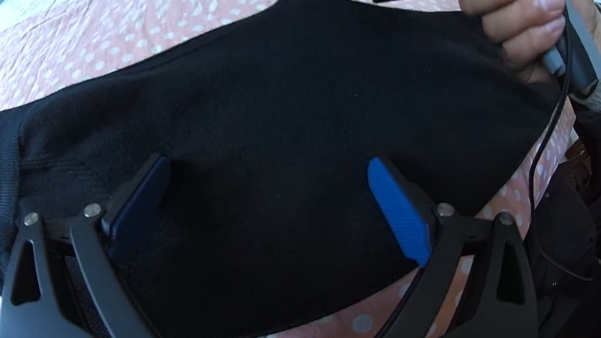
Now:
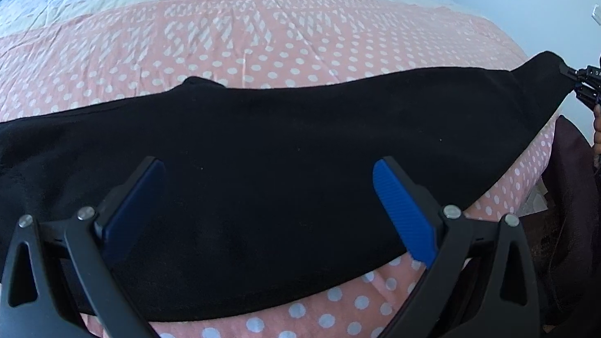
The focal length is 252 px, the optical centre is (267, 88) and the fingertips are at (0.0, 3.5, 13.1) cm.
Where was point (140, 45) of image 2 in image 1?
out of view
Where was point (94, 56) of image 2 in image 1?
[149, 14]
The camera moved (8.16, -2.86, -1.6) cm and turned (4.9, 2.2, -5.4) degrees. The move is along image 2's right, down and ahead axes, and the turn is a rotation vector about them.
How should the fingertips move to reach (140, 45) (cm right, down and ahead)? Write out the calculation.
Same point in image 1: out of view, so can't triangulate
Depth by eye ≈ 26.2 cm
Right of the camera ≈ -14.8 cm
Down from the camera ≈ -4.9 cm
From the fingertips = (right, down, depth) - fingertips = (-14.8, -4.9, 26.2) - (0.0, 3.5, 13.1) = (-14.8, -8.4, 13.1) cm
If I closed now, would that point be between the fingertips? no
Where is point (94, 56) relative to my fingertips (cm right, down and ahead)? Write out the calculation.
Same point in image 1: (149, 14)
Lens distortion: too large to triangulate
Depth by eye ≈ 23.9 cm
Right of the camera ≈ -20.0 cm
Down from the camera ≈ -3.7 cm
From the fingertips = (right, down, depth) - fingertips = (-20.0, -3.7, 23.9) - (0.0, 3.5, 13.1) = (-20.0, -7.2, 10.8) cm
If I closed now, would that point be between the fingertips? no
